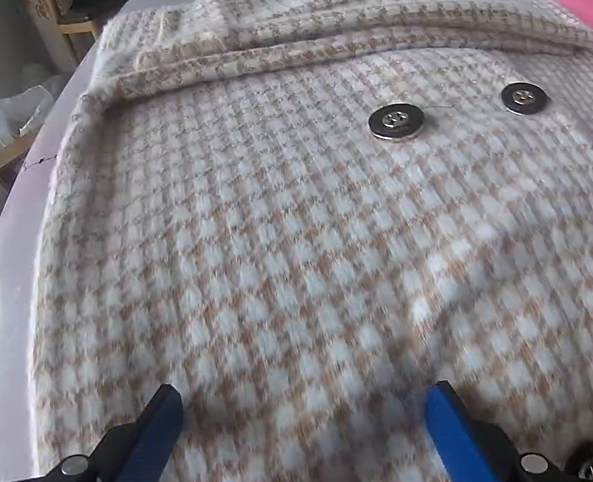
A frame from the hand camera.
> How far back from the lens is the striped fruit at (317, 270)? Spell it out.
not in frame
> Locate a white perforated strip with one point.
not in the image
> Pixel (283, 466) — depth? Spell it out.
ten centimetres
